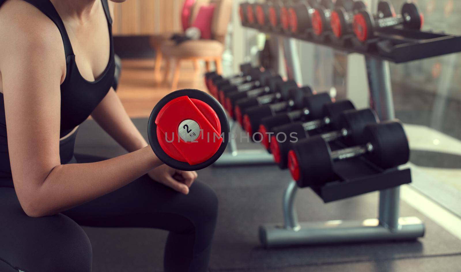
<question>Give the true size of the black dumbbell at (x=372, y=148) along its longest axis. (Unit: m) Reply in plain English.</question>
<answer>I'd put the black dumbbell at (x=372, y=148) at 0.29 meters.</answer>
<question>The dumbbell weight plate at (x=188, y=129) or the black dumbbell at (x=372, y=148), farther from camera? Reply in plain English.</question>
<answer>The black dumbbell lies farther out.</answer>
<question>will need to grip the dumbbell weight plate at (x=188, y=129), how wide is it
(Unit: m) Reply in plain English.</question>
<answer>Approximately 0.12 meters.</answer>
